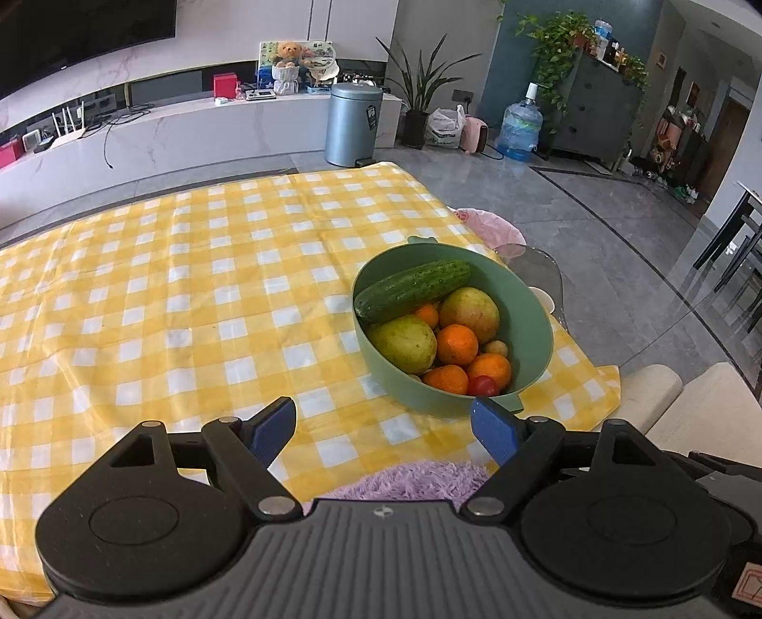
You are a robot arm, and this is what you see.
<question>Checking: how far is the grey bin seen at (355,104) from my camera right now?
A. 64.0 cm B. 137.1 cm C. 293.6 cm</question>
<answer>B. 137.1 cm</answer>
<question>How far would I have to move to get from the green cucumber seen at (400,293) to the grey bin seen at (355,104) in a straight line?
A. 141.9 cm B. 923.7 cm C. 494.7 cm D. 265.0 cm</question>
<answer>A. 141.9 cm</answer>
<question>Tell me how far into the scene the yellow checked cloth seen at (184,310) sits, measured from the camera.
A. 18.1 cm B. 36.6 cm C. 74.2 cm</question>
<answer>B. 36.6 cm</answer>
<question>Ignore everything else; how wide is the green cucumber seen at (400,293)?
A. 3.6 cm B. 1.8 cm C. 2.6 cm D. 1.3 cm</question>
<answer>A. 3.6 cm</answer>
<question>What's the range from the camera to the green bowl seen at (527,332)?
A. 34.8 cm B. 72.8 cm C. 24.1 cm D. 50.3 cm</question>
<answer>A. 34.8 cm</answer>
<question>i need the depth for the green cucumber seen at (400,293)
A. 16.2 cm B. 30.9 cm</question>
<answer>B. 30.9 cm</answer>
